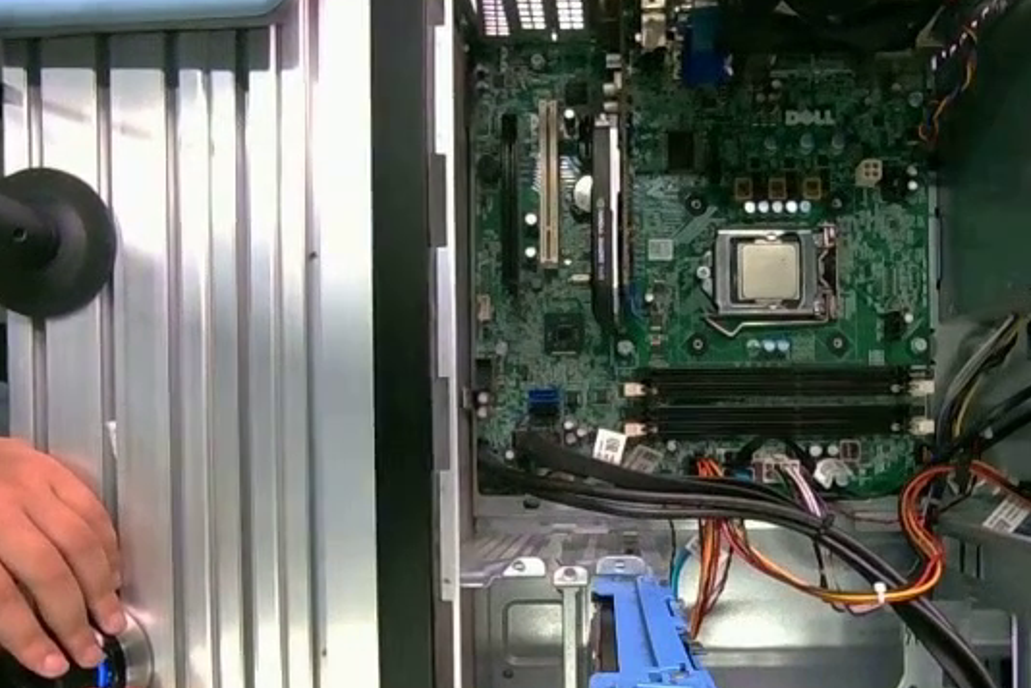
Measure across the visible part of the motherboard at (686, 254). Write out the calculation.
Actual size ≈ 24.6 cm
Edge pixels: (474, 256), (930, 252)
Size in the image = √((930 - 474)² + (256 - 252)²) = 456 px
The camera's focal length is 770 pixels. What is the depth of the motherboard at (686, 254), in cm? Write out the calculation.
Distance from the camera = focal length · actual size / size in the image = 770 · 24.6 / 456 = 41.5 cm
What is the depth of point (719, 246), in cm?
40.8
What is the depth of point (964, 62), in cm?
38.1
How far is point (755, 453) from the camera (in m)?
0.402
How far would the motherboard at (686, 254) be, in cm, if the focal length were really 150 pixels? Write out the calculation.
Distance from the camera = focal length · actual size / size in the image = 150 · 24.6 / 456 = 8.1 cm
